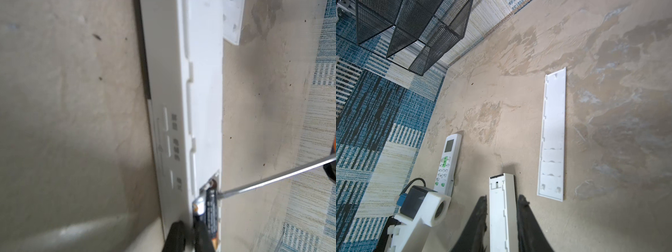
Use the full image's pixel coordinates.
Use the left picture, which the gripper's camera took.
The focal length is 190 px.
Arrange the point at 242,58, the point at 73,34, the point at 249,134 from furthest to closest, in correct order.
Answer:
the point at 249,134 → the point at 242,58 → the point at 73,34

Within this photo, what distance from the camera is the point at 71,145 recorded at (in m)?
0.066

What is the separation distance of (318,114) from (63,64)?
70.5 centimetres

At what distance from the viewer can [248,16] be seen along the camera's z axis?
144mm

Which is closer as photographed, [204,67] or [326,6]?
[204,67]

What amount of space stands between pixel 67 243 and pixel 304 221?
28.67 inches

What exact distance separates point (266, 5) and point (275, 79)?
93 mm

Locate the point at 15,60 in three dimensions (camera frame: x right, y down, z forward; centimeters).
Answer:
(-3.8, -1.5, 5.2)

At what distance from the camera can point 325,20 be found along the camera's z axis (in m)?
0.552

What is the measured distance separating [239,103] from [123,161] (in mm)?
115

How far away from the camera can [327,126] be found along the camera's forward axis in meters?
0.537

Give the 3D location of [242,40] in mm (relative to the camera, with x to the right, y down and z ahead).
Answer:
(58, -62, 143)

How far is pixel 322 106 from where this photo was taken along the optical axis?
54.6cm

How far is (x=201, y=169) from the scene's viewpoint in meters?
0.085

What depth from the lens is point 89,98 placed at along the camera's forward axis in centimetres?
6.7

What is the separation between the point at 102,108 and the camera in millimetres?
71

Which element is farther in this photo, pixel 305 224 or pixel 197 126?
pixel 305 224
